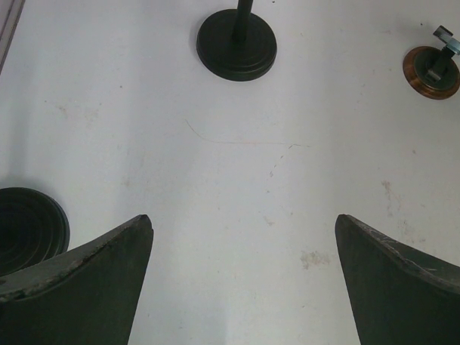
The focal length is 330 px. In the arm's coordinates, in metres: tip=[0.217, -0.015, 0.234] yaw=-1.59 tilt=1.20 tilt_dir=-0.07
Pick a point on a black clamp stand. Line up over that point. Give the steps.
Black clamp stand: pixel (235, 38)
Spot straight below the gripper: (214, 261)
Error right in the image ≈ 0.018 m
Error up in the image ≈ 0.292 m
Image right, in the arm's axes = (cos(yaw), sin(yaw)) = (cos(-1.59), sin(-1.59)) = (-0.019, -1.000)
Image up, in the arm's axes = (-sin(yaw), cos(yaw)) = (1.000, -0.019)
Move = error right × image right + error up × image up = 0.018 × (-0.019, -1.000) + 0.292 × (1.000, -0.019) = (0.292, -0.024) m
New position = tip + move = (0.217, -0.015) + (0.292, -0.024) = (0.509, -0.039) m
Distance to move = √(0.292² + (-0.024)²) = 0.293 m
Lined up before the move (within 0.02 m)? 0.293 ≥ 0.02, so no
